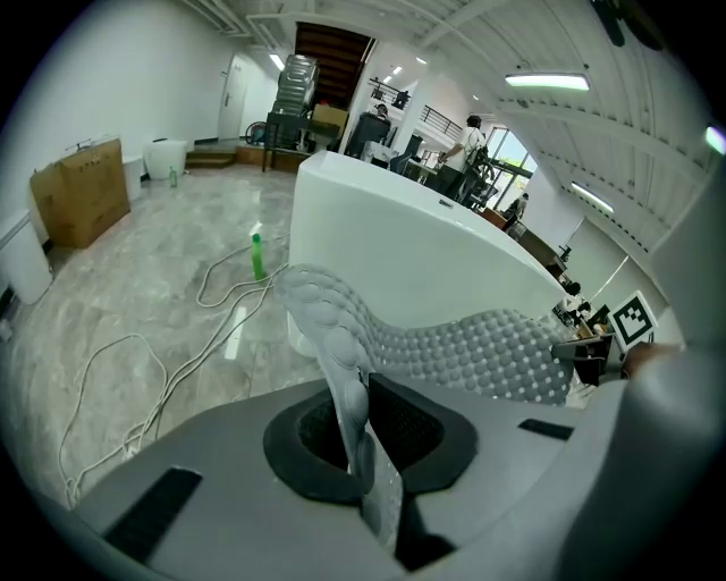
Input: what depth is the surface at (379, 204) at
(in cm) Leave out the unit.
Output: 23.9
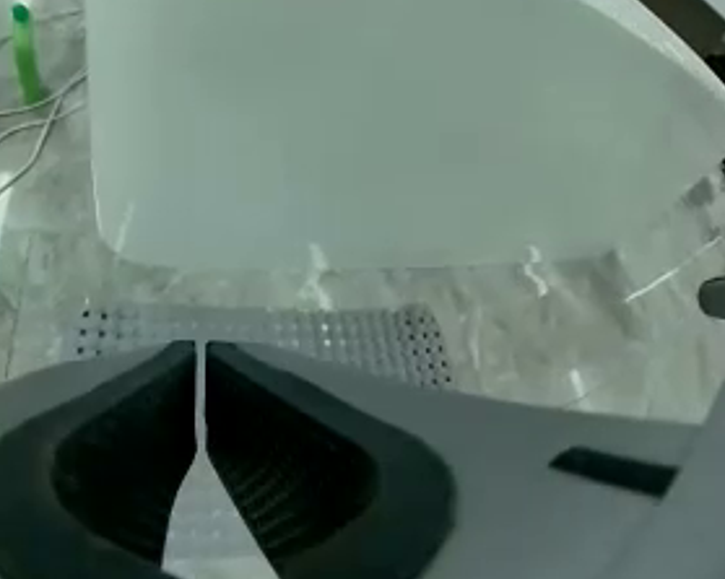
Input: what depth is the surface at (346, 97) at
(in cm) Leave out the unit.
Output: 35.7
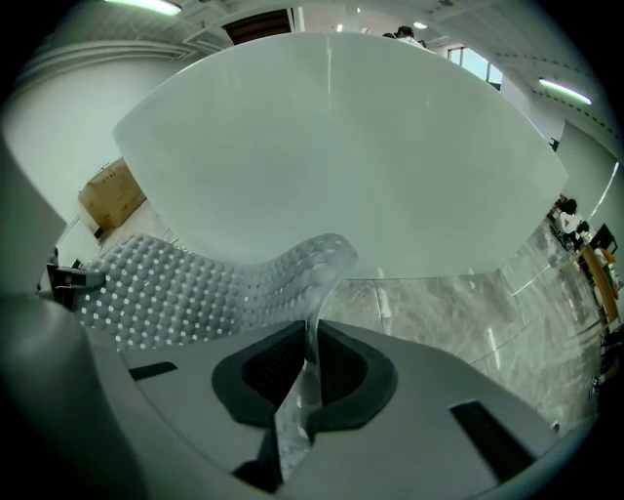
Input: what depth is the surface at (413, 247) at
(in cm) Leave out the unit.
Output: 34.0
